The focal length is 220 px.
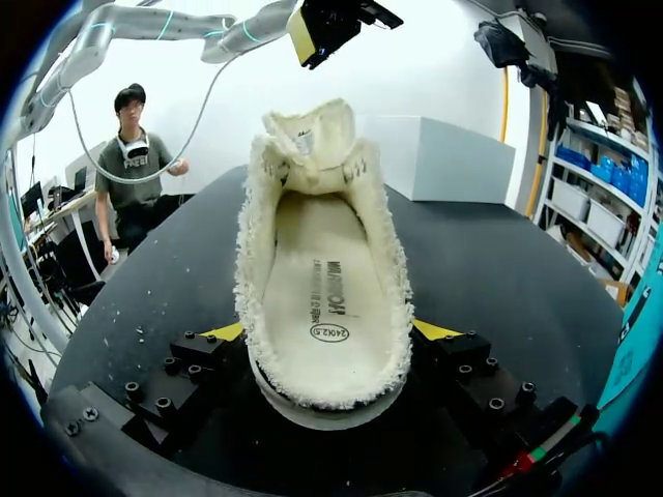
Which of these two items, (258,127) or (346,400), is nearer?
(346,400)

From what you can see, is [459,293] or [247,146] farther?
[247,146]

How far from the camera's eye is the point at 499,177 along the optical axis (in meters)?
0.359

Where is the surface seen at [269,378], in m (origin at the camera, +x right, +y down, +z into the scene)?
(-0.022, 0.046, 0.063)

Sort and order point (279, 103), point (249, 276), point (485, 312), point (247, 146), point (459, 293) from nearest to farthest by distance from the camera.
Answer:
1. point (249, 276)
2. point (485, 312)
3. point (459, 293)
4. point (279, 103)
5. point (247, 146)

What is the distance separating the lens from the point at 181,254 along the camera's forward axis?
188 millimetres

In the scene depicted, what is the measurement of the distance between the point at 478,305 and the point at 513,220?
304mm

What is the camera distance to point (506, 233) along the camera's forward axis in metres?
0.259

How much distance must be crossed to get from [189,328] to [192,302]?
0.084ft

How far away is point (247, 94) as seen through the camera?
104.3cm

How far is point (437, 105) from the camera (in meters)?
1.179

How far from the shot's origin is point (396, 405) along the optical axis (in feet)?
0.276

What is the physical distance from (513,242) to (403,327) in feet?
0.925

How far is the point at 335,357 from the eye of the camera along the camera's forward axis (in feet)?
0.262

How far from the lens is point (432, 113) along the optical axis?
1.215 meters

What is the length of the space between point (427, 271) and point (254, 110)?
1.392 metres

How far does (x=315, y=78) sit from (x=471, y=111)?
117.9 cm

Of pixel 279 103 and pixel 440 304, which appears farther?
pixel 279 103

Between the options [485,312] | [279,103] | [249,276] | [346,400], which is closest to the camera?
[346,400]

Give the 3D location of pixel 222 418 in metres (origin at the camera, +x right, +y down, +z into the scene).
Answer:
(-0.053, 0.082, 0.069)

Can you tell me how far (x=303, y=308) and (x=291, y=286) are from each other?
0.056 feet

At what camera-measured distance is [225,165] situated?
1.266m

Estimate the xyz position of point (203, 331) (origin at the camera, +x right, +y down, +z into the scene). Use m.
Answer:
(-0.083, 0.055, 0.114)
